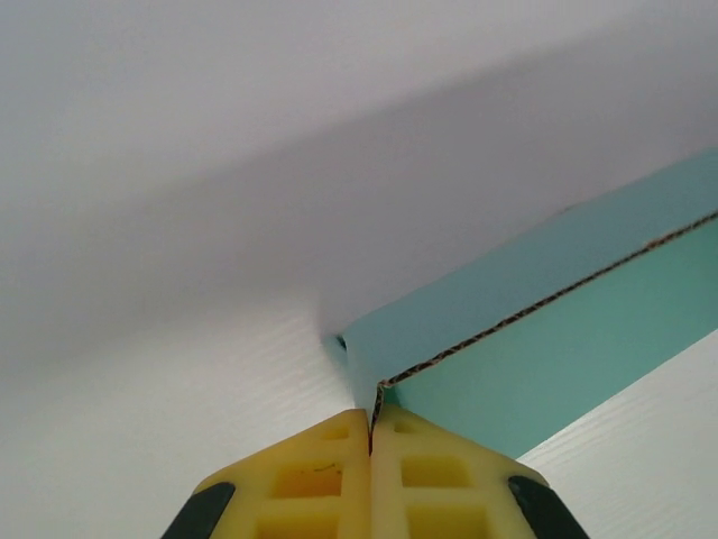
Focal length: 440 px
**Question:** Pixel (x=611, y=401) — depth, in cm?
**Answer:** 23.5cm, roughly.

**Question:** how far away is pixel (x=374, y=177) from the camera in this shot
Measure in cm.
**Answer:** Roughly 22.1cm from the viewpoint.

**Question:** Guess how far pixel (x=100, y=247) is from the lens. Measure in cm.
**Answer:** Approximately 19.6cm.

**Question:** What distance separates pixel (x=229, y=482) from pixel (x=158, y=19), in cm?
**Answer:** I get 22.0cm.

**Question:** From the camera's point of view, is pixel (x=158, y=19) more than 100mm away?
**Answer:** Yes.

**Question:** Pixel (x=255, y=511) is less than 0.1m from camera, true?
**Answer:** Yes.

